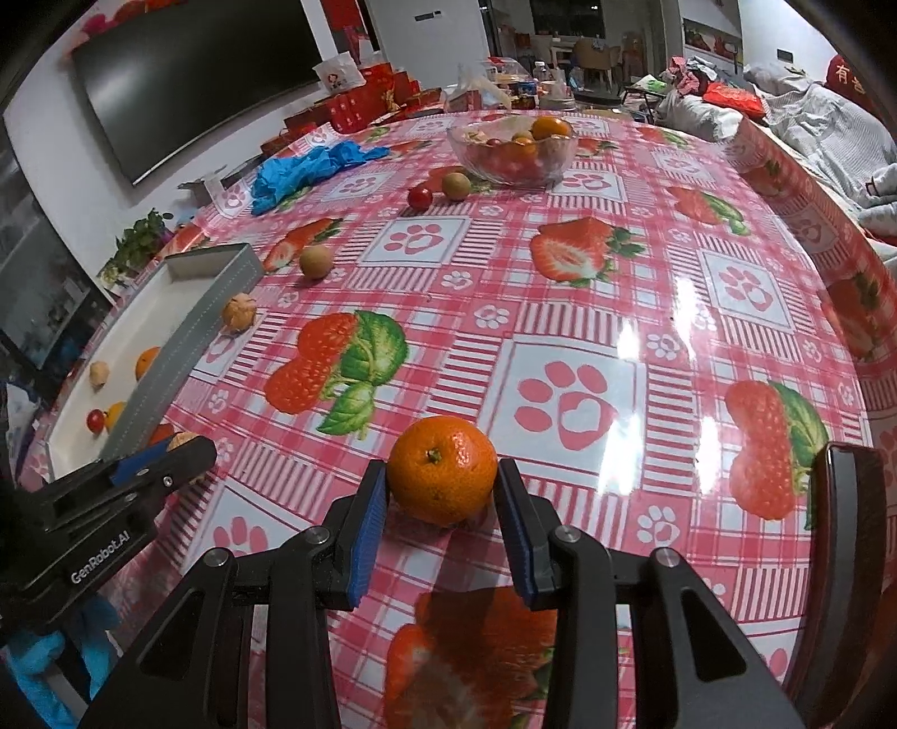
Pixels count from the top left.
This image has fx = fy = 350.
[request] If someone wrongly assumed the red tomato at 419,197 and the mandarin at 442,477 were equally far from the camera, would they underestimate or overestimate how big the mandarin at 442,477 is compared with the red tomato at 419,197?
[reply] Overestimate
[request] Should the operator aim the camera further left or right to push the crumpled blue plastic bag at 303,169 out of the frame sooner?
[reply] Right
